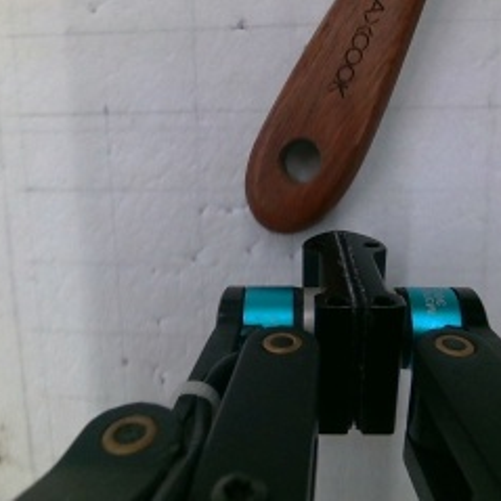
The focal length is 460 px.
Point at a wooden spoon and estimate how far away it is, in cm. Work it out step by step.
Position in the image: (321, 124)
Edge pixels: (286, 84), (376, 129)
Apparent size = √((376 - 286)² + (129 - 84)²) = 101 px
Real size ≈ 2.2 cm
Depth = focal length × real size / apparent size = 460 × 2.2 / 101 = 10.0 cm
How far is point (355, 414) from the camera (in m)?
0.077
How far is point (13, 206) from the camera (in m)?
0.122
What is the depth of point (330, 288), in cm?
7.8
